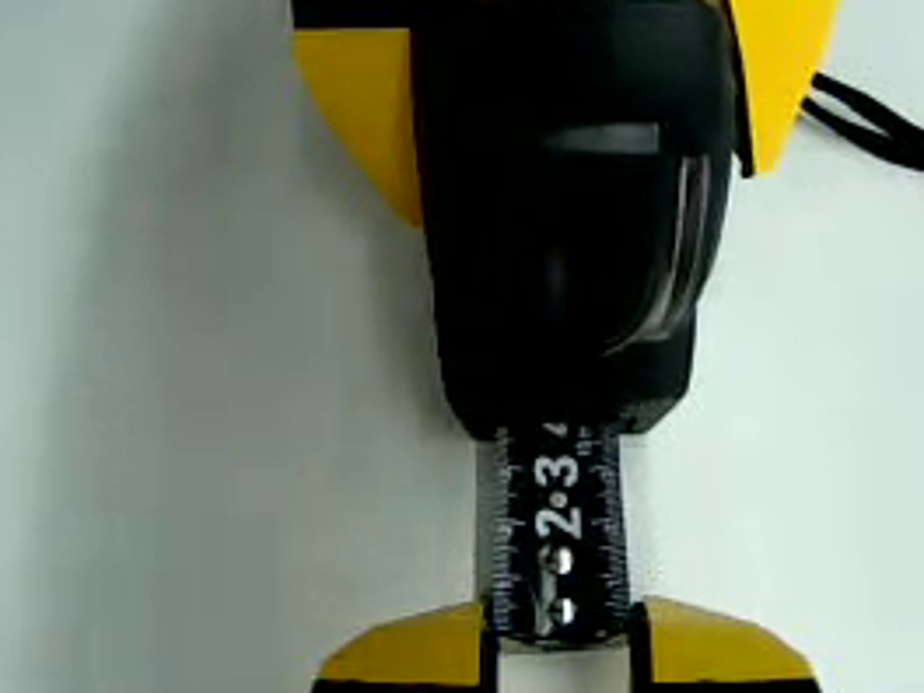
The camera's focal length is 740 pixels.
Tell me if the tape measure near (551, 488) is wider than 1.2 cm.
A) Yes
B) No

A

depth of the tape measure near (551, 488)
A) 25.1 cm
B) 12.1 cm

B

